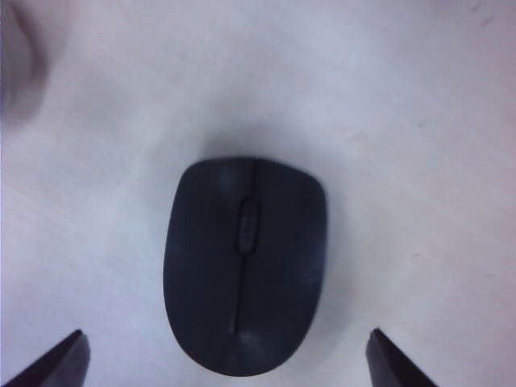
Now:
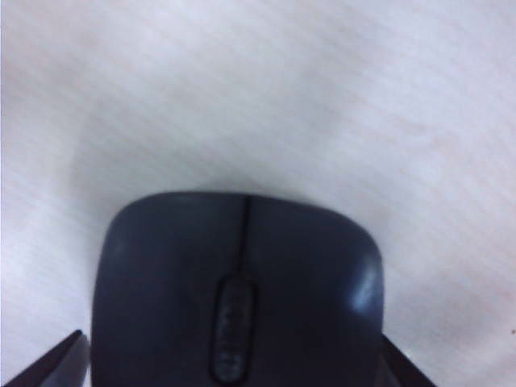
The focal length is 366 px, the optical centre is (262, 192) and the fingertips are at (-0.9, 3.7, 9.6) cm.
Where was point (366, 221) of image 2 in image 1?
[320, 179]
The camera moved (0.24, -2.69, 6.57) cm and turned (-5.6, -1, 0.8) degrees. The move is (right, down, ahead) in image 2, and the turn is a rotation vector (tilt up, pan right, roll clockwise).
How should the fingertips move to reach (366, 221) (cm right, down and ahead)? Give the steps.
Same point in image 1: (320, 179)
Lens distortion: small
With the camera's turn undone = (320, 179) rotated by (5.6, 1, -0.8) degrees = (327, 142)
Shift in y = 142 - 221 = -79 px
Pixels from centre = 142 - 192 = -50 px
Depth = (focal length * move down - pixels from centre * move ahead) / shift = (366 * (-2.69) - (-50) * 6.57) / (-79) = (-984.54 - (-328.5)) / (-79) = -656.04 / (-79) = 8.3 cm
Right of the camera = (x - centre x) * depth / focal length = (366 - 262) * 8.3 / 366 = 2.4 cm
Down from the camera = (y - centre y) * depth / focal length = (221 - 192) * 8.3 / 366 = 0.7 cm
Offset = (right, down, depth) - fingertips = (2.4, 0.7, 8.3) - (-0.9, 3.7, 9.6) = (3.3, -3.0, -1.3) cm
Is that point where the fingertips would close? no
